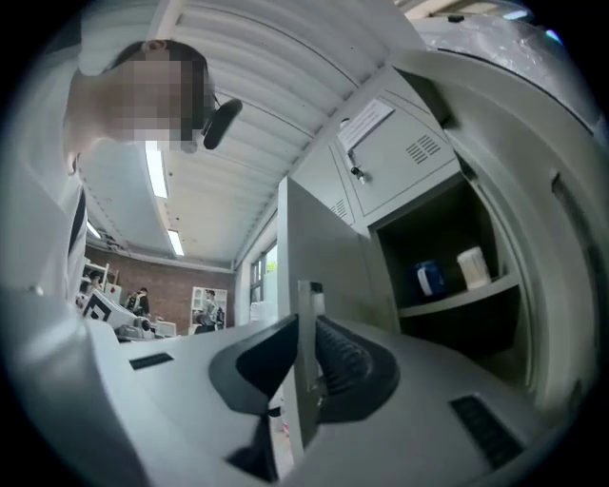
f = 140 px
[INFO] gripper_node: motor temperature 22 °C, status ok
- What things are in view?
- A grey metal locker with an open door, a blue item and a white item on its shelf, gripper jaws, a person with a blurred face, and ceiling lights.
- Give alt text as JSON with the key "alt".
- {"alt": "Fisheye view of a gripper at the open door of a grey metal locker, with a person standing at the left"}
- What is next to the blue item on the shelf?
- A white cylindrical item
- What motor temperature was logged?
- 22 °C
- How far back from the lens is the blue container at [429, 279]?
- It's 0.24 meters away.
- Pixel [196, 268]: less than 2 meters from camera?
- no
